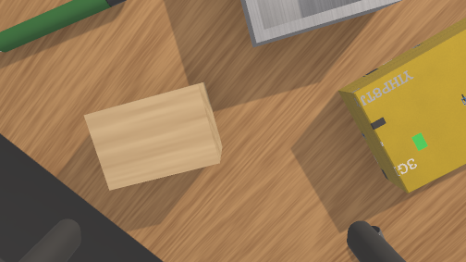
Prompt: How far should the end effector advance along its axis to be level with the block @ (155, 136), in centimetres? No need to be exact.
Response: 10 cm

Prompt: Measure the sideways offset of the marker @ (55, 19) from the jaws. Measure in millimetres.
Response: 123 mm to the left

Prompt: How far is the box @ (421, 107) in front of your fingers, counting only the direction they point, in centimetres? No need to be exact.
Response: 10 cm

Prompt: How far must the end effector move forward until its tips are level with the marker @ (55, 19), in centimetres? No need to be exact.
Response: 14 cm

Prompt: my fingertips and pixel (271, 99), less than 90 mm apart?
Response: no

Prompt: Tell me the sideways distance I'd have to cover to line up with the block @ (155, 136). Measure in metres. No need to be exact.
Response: 0.04 m to the left

